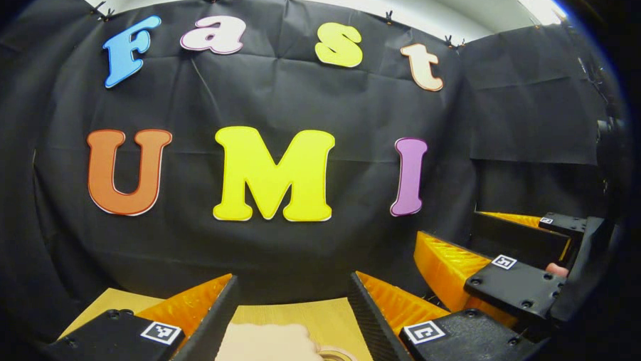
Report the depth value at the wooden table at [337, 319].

56.8 centimetres

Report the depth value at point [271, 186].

56.1 centimetres

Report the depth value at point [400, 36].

73.7 centimetres

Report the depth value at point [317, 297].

61.7 centimetres

